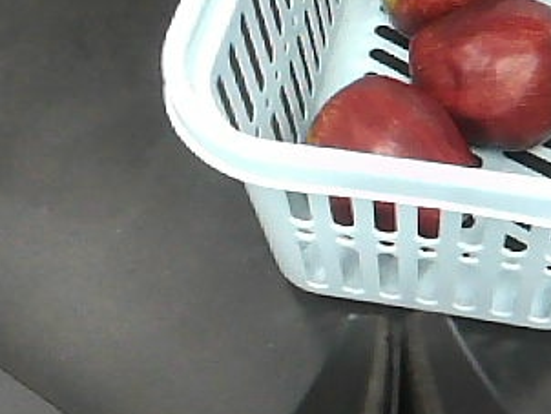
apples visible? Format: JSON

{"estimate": true}

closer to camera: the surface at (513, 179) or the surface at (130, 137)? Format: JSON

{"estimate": "surface at (513, 179)"}

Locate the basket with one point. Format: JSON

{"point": [431, 270]}

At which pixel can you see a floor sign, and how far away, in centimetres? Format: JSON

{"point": null, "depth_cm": null}

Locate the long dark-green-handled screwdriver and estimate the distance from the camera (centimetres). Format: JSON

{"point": null, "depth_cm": null}

